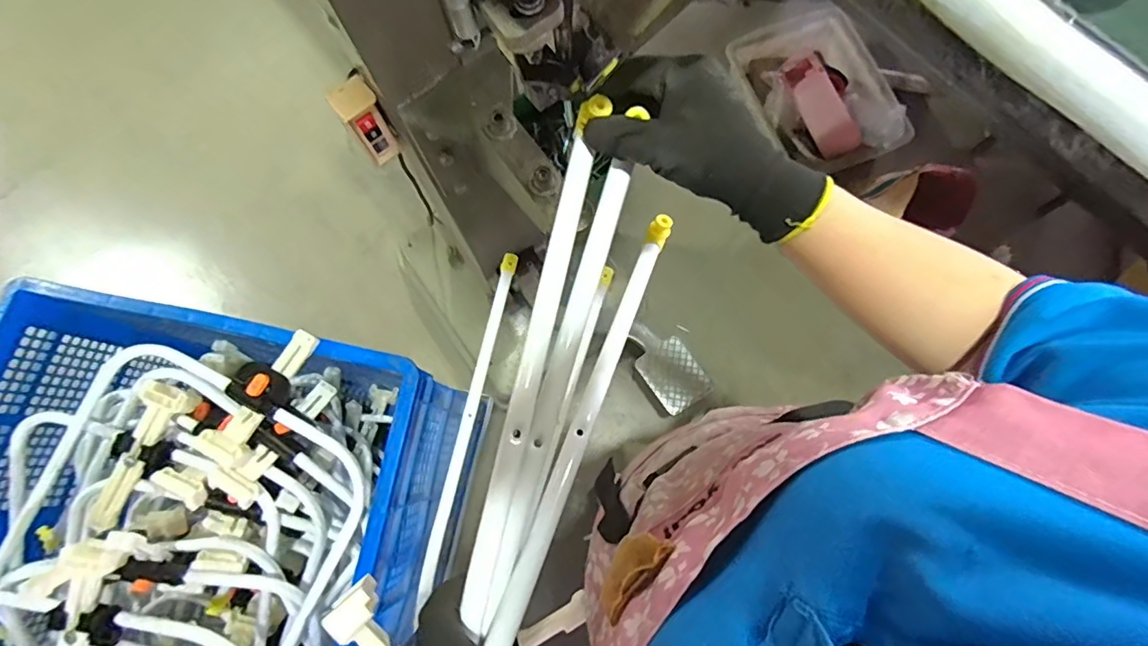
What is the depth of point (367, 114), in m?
0.64
